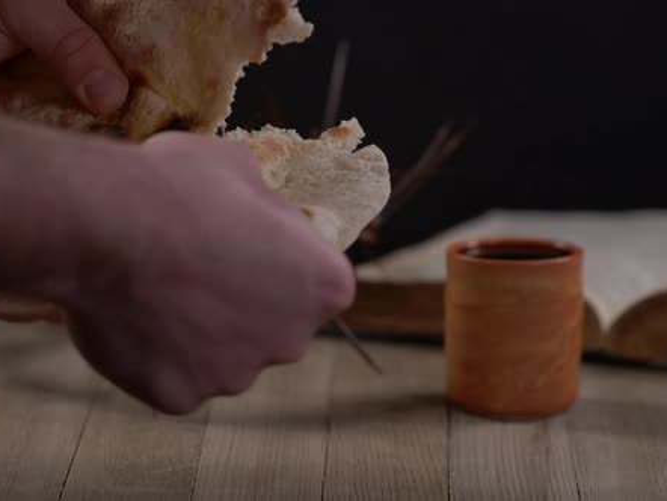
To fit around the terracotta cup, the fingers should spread 72 mm.
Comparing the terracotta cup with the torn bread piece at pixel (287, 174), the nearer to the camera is the torn bread piece.
